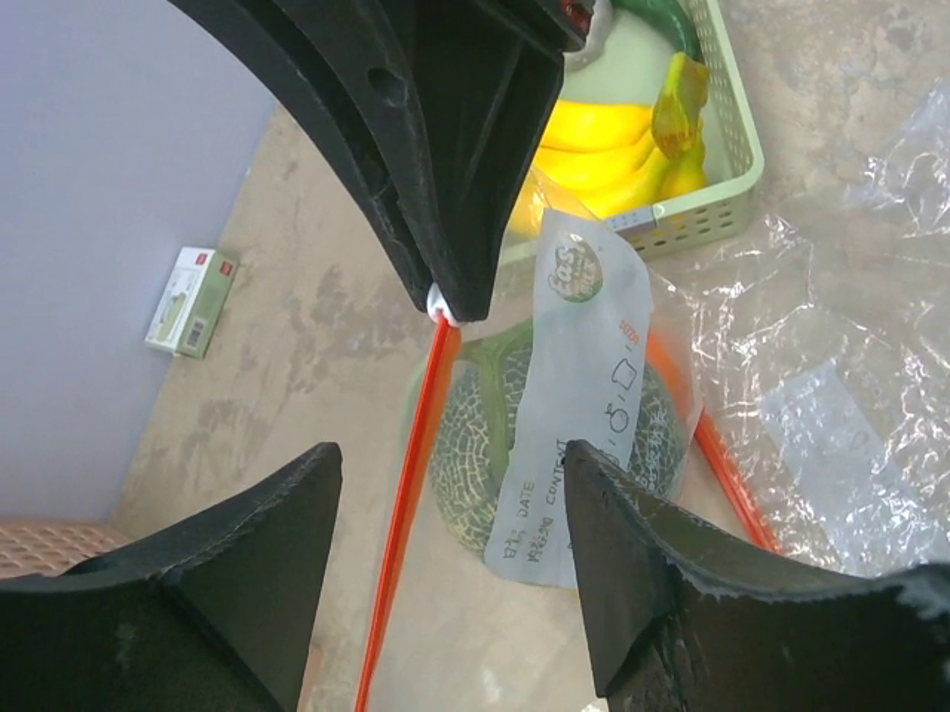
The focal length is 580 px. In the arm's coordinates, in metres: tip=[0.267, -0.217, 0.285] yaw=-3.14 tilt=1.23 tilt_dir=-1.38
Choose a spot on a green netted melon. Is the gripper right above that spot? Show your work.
Green netted melon: at (477, 430)
Where the gripper would land: (539, 488)
Gap right in the picture ≈ -0.019 m
Gap up in the picture ≈ 0.020 m
Picture right, in the arm's axes = (cos(yaw), sin(yaw)) = (cos(-3.14), sin(-3.14)) = (-1.000, -0.002)
Picture up, in the arm's axes = (-sin(yaw), cos(yaw)) = (0.002, -1.000)
Move = gap right × picture right + gap up × picture up = -0.019 × (-1.000, -0.002) + 0.020 × (0.002, -1.000) = (0.019, -0.020) m
Goal = tip + move = (0.267, -0.217) + (0.019, -0.020) = (0.286, -0.237) m
Length of the move = √(0.019² + (-0.020)²) = 0.028 m
Lined up (within 0.02 m)? 0.028 ≥ 0.02, so no
